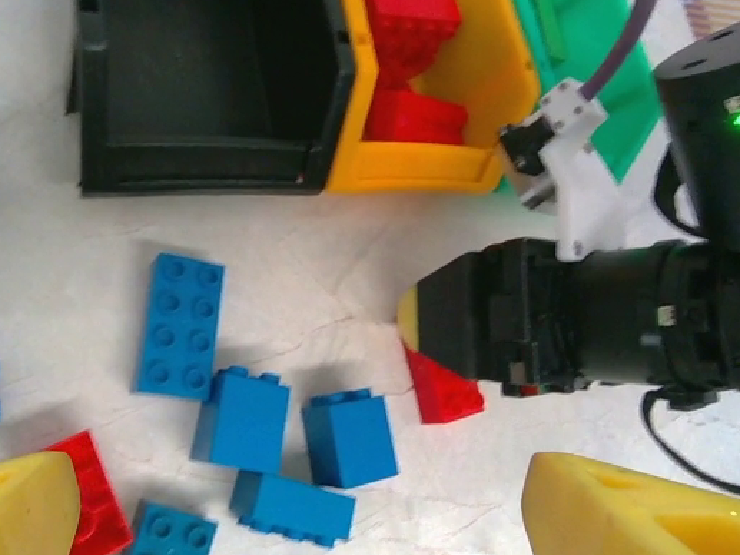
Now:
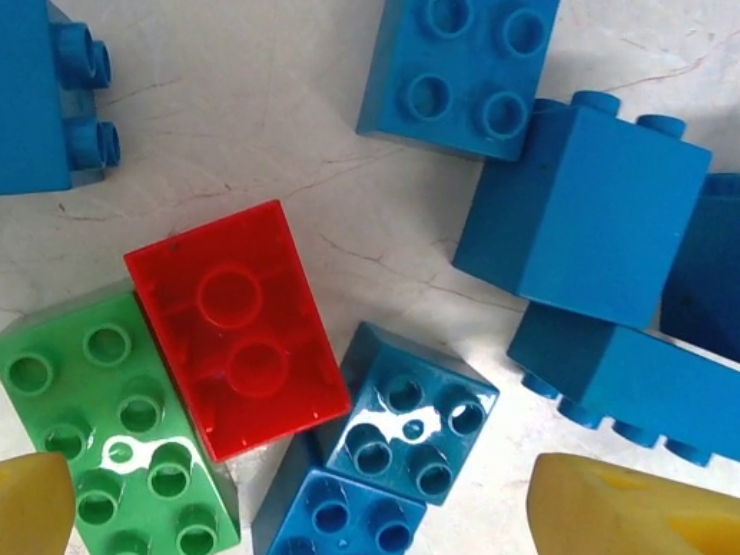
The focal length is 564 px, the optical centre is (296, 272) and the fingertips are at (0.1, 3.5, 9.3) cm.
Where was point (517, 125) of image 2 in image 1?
[204, 383]
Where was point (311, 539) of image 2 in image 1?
out of view
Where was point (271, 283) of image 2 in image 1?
[87, 477]
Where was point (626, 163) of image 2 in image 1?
[253, 398]
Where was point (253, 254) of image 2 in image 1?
[77, 461]
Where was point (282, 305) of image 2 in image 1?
[93, 489]
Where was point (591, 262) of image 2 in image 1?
[244, 443]
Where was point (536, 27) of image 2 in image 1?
[207, 340]
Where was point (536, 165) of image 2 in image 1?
[215, 401]
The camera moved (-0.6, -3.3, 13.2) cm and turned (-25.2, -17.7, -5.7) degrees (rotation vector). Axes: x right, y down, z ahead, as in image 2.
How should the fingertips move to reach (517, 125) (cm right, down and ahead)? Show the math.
In image 1: (204, 383)
Lens distortion: small
Corrected for the turn = (204, 383) rotated by (25.2, 17.7, 5.7) degrees = (384, 128)
Shift in x = 384 − 517 = -133 px
Pixels from centre = 384 − 296 = 88 px
Depth = (focal length × move right − pixels from centre × move ahead) ÷ shift = (564 × (-0.6) − 88 × 13.2) ÷ (-133) = (-338.4 − 1161.6) ÷ (-133) = -1500 ÷ (-133) = 11.3 cm
Right of the camera = (x − centre x) × depth ÷ focal length = (517 − 296) × 11.3 ÷ 564 = 4.4 cm
Down from the camera = (y − centre y) × depth ÷ focal length = (125 − 272) × 11.3 ÷ 564 = -2.9 cm
From the fingertips = (right, down, depth) − fingertips = (4.4, -2.9, 11.3) − (0.1, 3.5, 9.3) = (4.3, -6.4, 2.0) cm
If I closed now, would that point be between the fingertips? no
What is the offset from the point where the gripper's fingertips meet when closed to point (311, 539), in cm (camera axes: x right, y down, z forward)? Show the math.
In image 1: out of view, so can't triangulate
Estimated depth ≈ 13.0 cm
Right of the camera = (x − centre x) × depth ÷ focal length = (311 − 296) × 13.0 ÷ 564 = 0.3 cm
Down from the camera = (y − centre y) × depth ÷ focal length = (539 − 272) × 13.0 ÷ 564 = 6.2 cm
From the fingertips = (right, down, depth) − fingertips = (0.3, 6.2, 13.0) − (0.1, 3.5, 9.3) = (0.2, 2.7, 3.7) cm
If I closed now, would that point be between the fingertips? no
